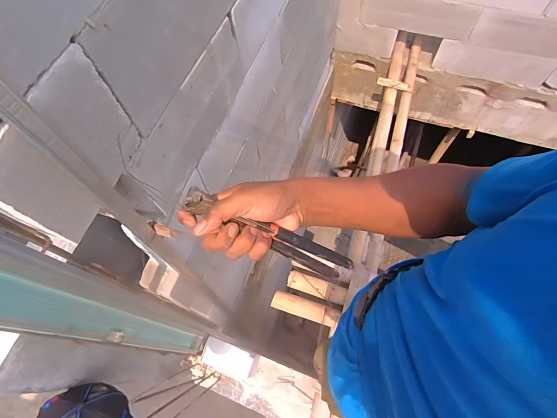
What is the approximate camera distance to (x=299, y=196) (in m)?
0.41

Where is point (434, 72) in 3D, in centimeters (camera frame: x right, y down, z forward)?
(101.7, -89.0, 215.4)

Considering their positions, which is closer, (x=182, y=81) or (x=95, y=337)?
(x=95, y=337)

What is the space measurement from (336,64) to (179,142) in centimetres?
200.2

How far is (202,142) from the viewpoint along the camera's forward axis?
2.631 ft

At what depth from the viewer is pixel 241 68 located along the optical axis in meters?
0.90

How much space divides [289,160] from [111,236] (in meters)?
1.13

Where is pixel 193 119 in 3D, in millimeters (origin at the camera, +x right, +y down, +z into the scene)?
(-189, -197, 729)

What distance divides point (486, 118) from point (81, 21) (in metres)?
2.62

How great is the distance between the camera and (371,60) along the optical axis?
2.28 metres

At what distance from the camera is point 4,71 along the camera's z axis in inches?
13.20

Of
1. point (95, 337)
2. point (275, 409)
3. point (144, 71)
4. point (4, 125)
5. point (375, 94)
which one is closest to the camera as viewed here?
point (4, 125)

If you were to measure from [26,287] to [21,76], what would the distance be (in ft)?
0.74

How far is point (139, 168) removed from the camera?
595mm

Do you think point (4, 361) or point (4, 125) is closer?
point (4, 125)

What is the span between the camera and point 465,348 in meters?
0.26

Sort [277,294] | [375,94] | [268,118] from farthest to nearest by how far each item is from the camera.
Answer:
[375,94] → [277,294] → [268,118]

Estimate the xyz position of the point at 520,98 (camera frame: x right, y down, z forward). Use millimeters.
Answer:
(1519, -698, 2077)

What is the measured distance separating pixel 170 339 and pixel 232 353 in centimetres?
72.6

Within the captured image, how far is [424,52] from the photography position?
2257 millimetres

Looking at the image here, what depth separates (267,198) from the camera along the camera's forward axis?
0.37 meters

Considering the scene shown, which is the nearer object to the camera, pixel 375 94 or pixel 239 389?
pixel 239 389

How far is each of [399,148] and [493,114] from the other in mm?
930
